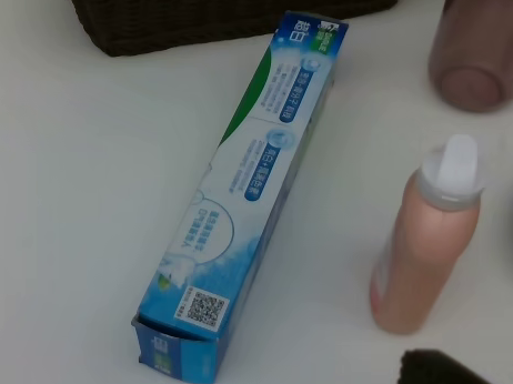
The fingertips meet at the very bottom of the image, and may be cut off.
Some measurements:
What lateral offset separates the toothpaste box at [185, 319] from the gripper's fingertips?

Right: 7 millimetres.

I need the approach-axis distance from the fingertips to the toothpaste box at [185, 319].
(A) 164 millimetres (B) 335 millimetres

A

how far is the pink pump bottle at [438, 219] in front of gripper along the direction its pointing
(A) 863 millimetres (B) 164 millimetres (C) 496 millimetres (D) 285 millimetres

B

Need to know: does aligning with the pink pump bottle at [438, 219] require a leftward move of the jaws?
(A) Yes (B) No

B

